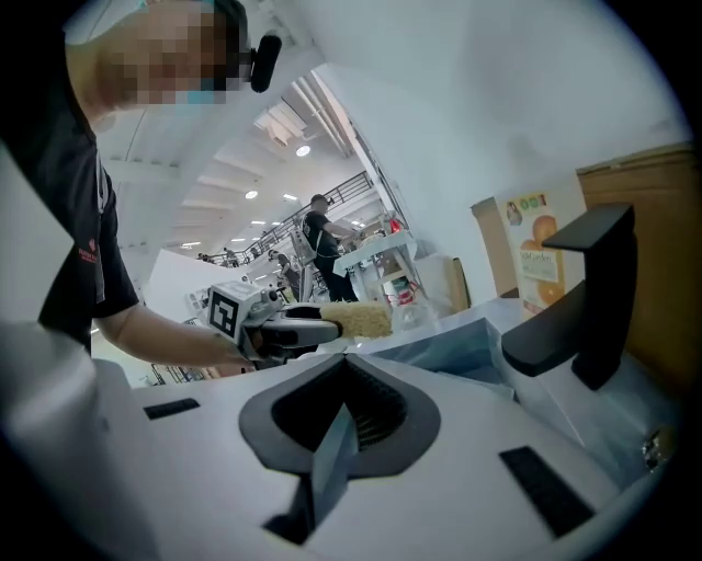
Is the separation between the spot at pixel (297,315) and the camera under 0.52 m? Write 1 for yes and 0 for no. 1
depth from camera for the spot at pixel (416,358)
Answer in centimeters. 32.5 cm.
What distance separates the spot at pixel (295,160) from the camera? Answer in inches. 209.3 in.
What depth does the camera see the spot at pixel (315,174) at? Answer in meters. 5.936 m.
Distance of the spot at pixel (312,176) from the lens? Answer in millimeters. 5963 mm.
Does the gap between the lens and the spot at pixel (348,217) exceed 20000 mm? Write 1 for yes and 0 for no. 0
